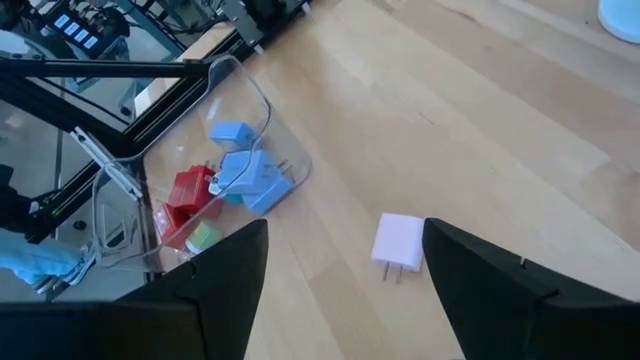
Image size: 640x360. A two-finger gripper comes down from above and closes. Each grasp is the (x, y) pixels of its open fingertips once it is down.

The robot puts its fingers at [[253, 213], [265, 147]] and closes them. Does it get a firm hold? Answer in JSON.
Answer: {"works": true}

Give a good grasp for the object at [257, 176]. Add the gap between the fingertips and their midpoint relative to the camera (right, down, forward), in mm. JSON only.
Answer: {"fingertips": [[234, 213], [276, 151]], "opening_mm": 90, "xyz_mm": [-77, 4, 393]}

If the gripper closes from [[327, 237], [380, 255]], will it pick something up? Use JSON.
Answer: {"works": false, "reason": "finger_hits_object"}

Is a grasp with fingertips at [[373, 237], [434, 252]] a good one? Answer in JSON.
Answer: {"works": true}

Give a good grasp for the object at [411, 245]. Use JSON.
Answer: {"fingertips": [[372, 238], [435, 250]]}

